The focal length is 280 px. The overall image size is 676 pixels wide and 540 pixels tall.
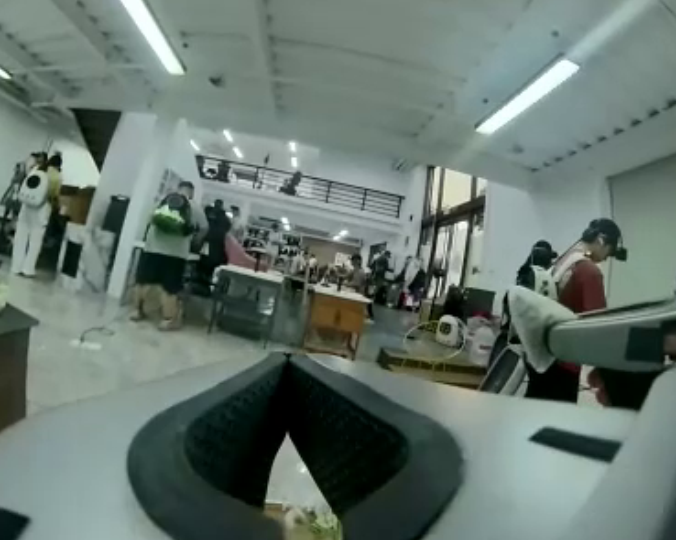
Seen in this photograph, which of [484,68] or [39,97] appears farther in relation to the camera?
[39,97]

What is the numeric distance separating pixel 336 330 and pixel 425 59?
2746mm

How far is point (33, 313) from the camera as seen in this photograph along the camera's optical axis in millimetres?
1446

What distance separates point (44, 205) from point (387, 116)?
414.2 cm

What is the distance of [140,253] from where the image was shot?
8.809ft

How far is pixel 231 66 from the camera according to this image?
86.96 inches

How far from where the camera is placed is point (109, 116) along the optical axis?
2.881 metres

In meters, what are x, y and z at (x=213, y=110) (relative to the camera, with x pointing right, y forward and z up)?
(-1.558, 2.903, 2.028)

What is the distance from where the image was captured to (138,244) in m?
2.639

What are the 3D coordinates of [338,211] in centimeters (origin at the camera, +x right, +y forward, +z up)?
(1.5, 483.9, 103.0)

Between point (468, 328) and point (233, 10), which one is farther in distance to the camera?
point (468, 328)

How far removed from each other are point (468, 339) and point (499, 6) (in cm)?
355.7

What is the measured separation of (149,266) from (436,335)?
3611mm

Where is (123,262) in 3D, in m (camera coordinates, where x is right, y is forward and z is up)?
(-2.478, 2.654, -0.004)

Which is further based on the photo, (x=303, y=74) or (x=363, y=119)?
(x=363, y=119)

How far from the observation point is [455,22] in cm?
146.6

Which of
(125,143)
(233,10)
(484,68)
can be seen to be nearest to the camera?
(233,10)

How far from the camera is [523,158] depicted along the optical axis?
10.823 feet

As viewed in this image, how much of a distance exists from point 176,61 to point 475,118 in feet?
10.038

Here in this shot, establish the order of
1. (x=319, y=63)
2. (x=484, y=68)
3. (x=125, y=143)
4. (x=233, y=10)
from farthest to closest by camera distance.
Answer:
(x=125, y=143) → (x=319, y=63) → (x=484, y=68) → (x=233, y=10)

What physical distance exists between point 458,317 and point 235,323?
3090mm

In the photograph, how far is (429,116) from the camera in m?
2.801

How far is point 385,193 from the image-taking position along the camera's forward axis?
5.213m
